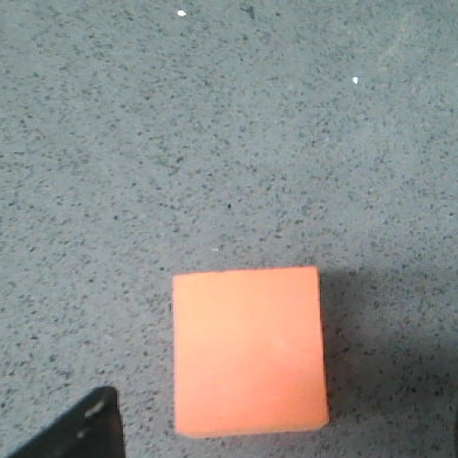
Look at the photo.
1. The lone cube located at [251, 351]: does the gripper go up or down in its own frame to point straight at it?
Down
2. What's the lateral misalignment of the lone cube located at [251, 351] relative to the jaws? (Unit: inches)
0.7 inches to the left
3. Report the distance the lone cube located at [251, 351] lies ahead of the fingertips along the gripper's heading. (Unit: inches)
About 4.0 inches
